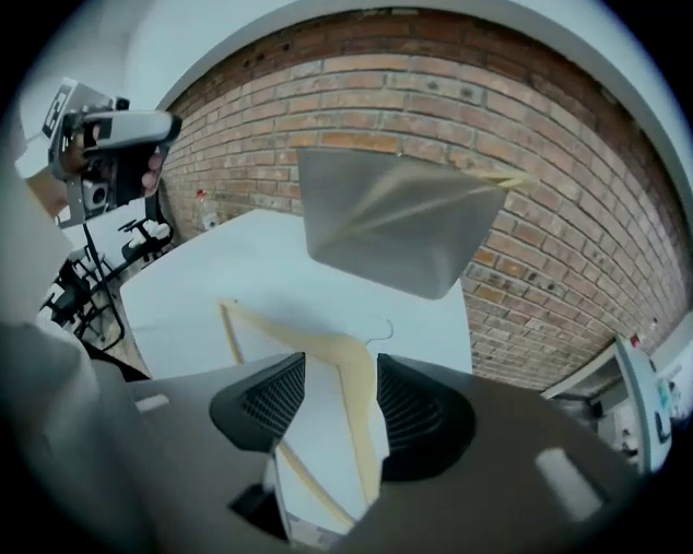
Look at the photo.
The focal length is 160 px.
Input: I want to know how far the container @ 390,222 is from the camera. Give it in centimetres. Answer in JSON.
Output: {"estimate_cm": 25.5}
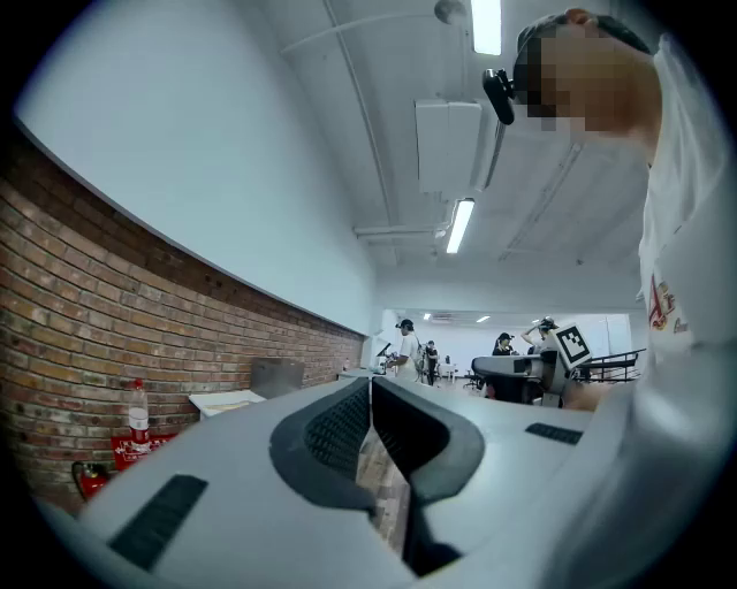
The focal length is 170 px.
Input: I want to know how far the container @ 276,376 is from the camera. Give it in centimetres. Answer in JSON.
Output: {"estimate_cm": 96.1}
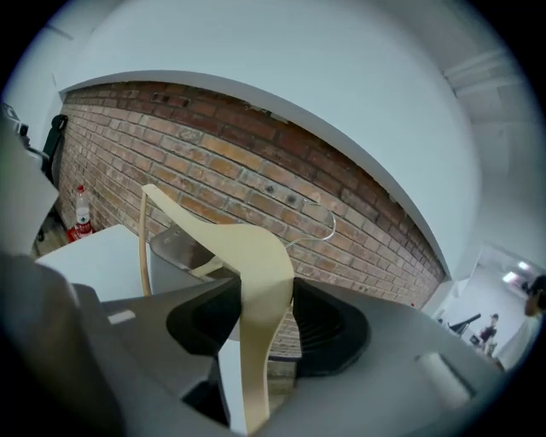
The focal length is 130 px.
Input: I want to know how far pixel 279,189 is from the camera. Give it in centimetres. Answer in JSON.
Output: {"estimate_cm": 44.9}
